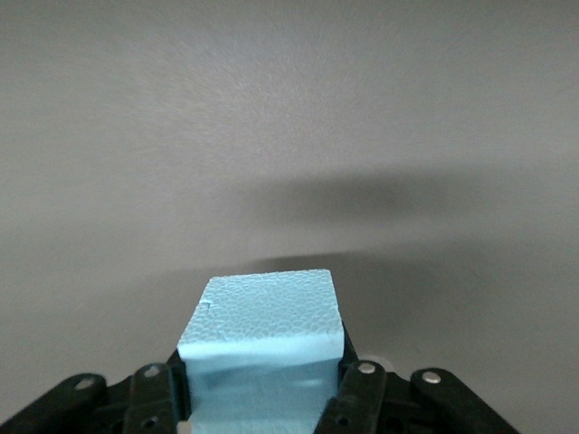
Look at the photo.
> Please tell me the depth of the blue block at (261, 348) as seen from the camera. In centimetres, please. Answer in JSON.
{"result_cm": 12.0}
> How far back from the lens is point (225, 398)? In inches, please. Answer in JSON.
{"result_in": 4.9}
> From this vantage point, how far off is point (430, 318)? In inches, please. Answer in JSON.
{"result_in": 9.1}
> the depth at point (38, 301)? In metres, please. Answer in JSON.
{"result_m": 0.235}
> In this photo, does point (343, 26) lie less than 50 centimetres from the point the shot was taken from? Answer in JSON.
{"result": true}
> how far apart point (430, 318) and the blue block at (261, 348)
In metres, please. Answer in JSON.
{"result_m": 0.152}
